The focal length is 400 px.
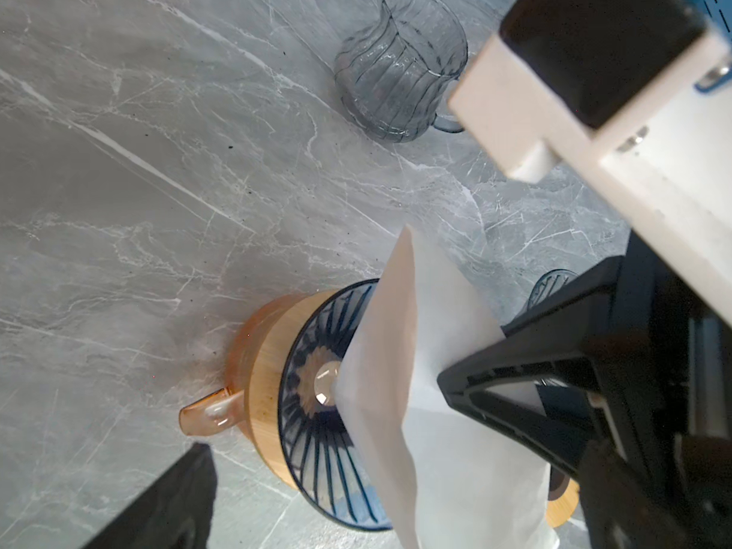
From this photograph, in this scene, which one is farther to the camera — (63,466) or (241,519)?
(241,519)

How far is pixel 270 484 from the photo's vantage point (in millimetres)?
300

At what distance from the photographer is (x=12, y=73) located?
0.27 m

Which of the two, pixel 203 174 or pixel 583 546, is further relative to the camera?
pixel 583 546

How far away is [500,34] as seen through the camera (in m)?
0.08

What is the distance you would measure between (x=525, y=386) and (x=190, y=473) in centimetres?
11.9

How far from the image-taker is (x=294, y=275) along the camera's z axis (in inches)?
13.00

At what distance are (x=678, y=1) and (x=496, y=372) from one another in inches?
4.46

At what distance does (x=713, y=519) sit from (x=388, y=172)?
345mm

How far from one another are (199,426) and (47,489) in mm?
97

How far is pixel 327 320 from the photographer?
0.18 meters

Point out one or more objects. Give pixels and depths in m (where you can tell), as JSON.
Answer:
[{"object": "coffee filter", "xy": [419, 319]}, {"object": "white bracket", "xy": [650, 175], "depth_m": 0.077}]

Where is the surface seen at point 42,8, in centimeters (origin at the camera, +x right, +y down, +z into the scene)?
(-22.2, -17.4, 28.4)

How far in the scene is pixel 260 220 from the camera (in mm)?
326

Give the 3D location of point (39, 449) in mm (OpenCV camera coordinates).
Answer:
(-180, 90, 253)

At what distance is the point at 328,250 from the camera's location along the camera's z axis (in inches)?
13.64

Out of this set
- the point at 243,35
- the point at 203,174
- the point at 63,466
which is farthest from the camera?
the point at 243,35

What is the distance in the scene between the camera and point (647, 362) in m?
0.09
